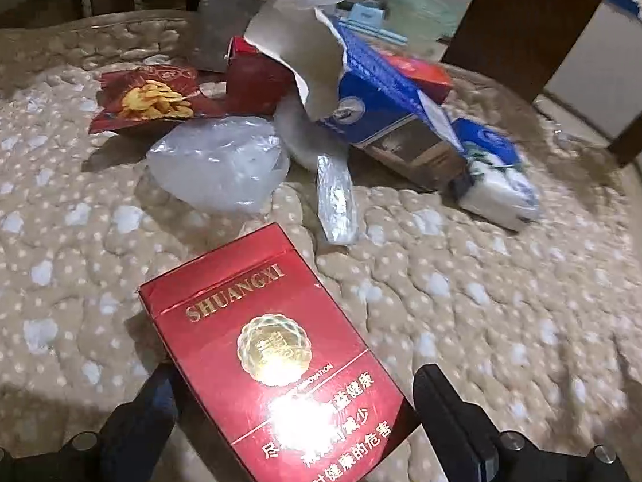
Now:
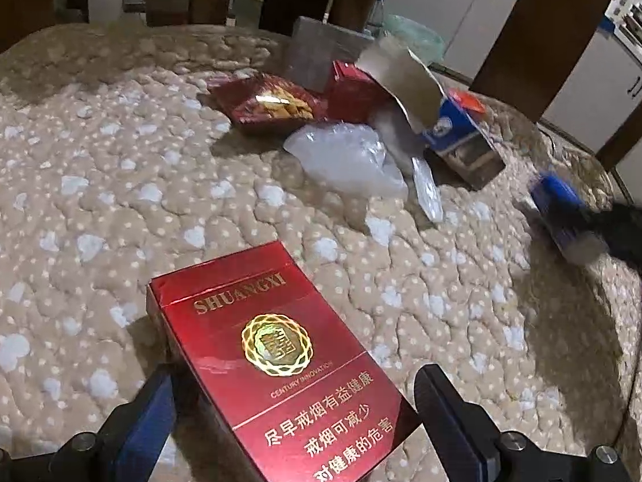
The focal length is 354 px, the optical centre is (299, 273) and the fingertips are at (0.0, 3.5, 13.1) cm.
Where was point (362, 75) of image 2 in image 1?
[254, 50]
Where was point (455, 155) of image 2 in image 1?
[383, 148]
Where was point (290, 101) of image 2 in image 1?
[161, 97]
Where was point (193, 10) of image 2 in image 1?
[93, 0]
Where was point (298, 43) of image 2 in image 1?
[205, 20]
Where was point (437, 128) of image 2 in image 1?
[339, 112]
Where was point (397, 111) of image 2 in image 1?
[297, 93]
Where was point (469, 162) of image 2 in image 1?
[411, 156]
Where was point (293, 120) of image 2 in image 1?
[163, 121]
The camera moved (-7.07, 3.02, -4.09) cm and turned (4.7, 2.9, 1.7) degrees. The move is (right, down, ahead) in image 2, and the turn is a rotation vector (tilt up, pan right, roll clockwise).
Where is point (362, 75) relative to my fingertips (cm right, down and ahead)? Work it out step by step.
Match in image 1: (254, 50)
Lens distortion: too large to triangulate
Depth ~ 19.7 cm
Right of the camera ~ 4.0 cm
Down from the camera ~ -12.6 cm
Offset = (right, down, depth) - fingertips = (4.0, -12.6, 19.7) - (0.0, 3.5, 13.1) = (4.0, -16.1, 6.6) cm
Between the fingers? no
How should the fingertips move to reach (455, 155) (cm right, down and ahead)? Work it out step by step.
Match in image 1: (383, 148)
Lens distortion: too large to triangulate
Depth ~ 21.0 cm
Right of the camera ~ 10.4 cm
Down from the camera ~ -7.9 cm
Offset = (right, down, depth) - fingertips = (10.4, -7.9, 21.0) - (0.0, 3.5, 13.1) = (10.4, -11.4, 7.9) cm
Between the fingers? no
